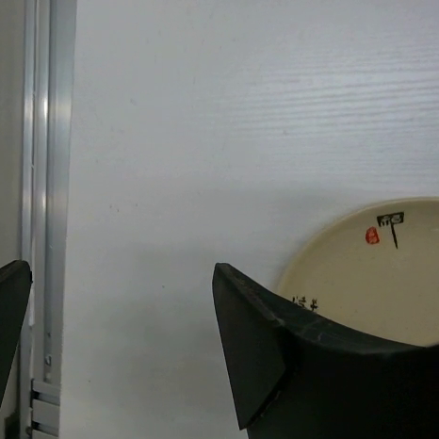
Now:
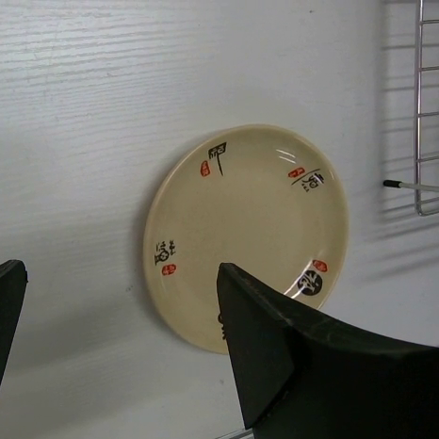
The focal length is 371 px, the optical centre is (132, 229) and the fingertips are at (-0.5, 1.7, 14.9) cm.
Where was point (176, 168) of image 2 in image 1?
[328, 227]
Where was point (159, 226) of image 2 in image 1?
[300, 280]
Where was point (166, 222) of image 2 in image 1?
[309, 279]
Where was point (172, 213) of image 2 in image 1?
[320, 272]
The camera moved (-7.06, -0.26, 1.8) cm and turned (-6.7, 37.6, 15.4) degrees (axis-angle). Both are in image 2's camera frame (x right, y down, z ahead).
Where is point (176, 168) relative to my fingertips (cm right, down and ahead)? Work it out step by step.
Same point in image 1: (328, 227)
Lens distortion: small
With the camera's turn undone = (328, 227) rotated by (6.7, -37.6, -15.4) degrees = (59, 169)
Parallax in x = 59 - 176 = -117 px
Pixels from centre = 59 - 132 = -73 px
Depth = (focal length * move right - pixels from centre * move ahead) / parallax = (371 * (-7.06) - (-73) * 1.8) / (-117) = (-2619.26 - (-131.4)) / (-117) = -2487.86 / (-117) = 21.3 cm
Right of the camera = (x - centre x) * depth / focal length = (176 - 132) * 21.3 / 371 = 2.5 cm
Down from the camera = (y - centre y) * depth / focal length = (168 - 229) * 21.3 / 371 = -3.5 cm
From the fingertips = (right, down, depth) - fingertips = (2.5, -3.5, 21.3) - (-0.5, 1.7, 14.9) = (3.0, -5.2, 6.4) cm
Between the fingers? no
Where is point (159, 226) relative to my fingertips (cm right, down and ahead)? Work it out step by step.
Same point in image 1: (300, 280)
Lens distortion: small
With the camera's turn undone = (300, 280) rotated by (6.7, -37.6, -15.4) degrees = (48, 222)
Parallax in x = 48 - 159 = -111 px
Pixels from centre = 48 - 132 = -84 px
Depth = (focal length * move right - pixels from centre * move ahead) / parallax = (371 * (-7.06) - (-84) * 1.8) / (-111) = (-2619.26 - (-151.2)) / (-111) = -2468.06 / (-111) = 22.2 cm
Right of the camera = (x - centre x) * depth / focal length = (159 - 132) * 22.2 / 371 = 1.6 cm
Down from the camera = (y - centre y) * depth / focal length = (226 - 229) * 22.2 / 371 = -0.2 cm
From the fingertips = (right, down, depth) - fingertips = (1.6, -0.2, 22.2) - (-0.5, 1.7, 14.9) = (2.1, -1.9, 7.3) cm
Between the fingers? no
